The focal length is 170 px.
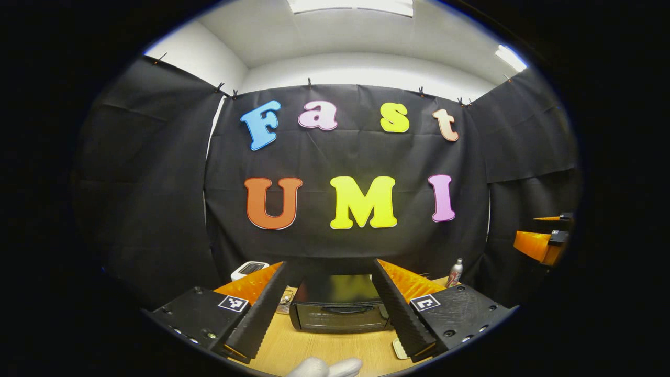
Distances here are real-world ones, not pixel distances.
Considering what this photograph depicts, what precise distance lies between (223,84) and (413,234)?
63.00 inches

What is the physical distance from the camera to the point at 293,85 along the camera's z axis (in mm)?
894

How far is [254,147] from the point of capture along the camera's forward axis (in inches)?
30.29

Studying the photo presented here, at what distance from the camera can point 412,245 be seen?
730 mm

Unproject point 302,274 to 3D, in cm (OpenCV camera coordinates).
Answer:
(-15.0, 44.2, 70.8)

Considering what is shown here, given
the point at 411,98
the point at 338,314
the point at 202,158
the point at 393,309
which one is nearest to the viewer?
the point at 393,309

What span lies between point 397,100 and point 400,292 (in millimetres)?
1105

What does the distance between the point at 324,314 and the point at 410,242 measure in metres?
0.587

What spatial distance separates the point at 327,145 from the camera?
788 mm

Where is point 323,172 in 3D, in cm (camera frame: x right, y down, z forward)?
(-5.1, -11.0, 78.0)

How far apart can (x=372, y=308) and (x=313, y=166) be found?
2.261ft

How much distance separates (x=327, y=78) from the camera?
90.0 centimetres

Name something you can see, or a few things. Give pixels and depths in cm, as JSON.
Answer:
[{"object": "shut electric oven", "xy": [340, 314], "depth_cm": 30.1}]

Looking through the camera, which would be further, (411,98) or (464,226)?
(411,98)

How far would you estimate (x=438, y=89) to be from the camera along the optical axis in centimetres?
88.7

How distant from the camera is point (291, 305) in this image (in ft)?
1.031

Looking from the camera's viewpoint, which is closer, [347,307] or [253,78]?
[347,307]

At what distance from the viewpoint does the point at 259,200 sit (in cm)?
74.8
